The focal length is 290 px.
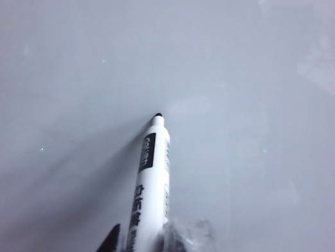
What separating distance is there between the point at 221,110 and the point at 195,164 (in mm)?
40

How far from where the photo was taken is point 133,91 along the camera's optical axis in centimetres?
18.6

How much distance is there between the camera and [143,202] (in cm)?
11.3

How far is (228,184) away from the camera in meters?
0.195

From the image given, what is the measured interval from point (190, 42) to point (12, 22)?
0.363 ft

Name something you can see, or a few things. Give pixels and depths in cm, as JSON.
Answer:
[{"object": "whiteboard", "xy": [253, 91], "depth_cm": 17.5}, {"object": "marker pen", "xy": [152, 182], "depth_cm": 12.1}]

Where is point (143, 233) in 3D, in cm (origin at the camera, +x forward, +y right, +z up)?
(10.2, -0.8, -3.7)

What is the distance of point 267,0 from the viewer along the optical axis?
0.157 metres

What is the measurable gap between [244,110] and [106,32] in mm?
97

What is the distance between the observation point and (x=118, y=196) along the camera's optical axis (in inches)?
8.29

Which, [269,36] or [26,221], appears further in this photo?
[26,221]

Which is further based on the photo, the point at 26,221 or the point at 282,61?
the point at 26,221

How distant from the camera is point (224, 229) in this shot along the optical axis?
0.207 meters

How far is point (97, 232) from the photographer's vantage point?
0.724 feet

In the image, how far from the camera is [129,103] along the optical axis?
188mm

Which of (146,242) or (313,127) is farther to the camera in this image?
(313,127)

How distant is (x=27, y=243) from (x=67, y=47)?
0.491 ft

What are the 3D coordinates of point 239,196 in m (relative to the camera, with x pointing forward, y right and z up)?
(0.197, 0.049, -0.048)
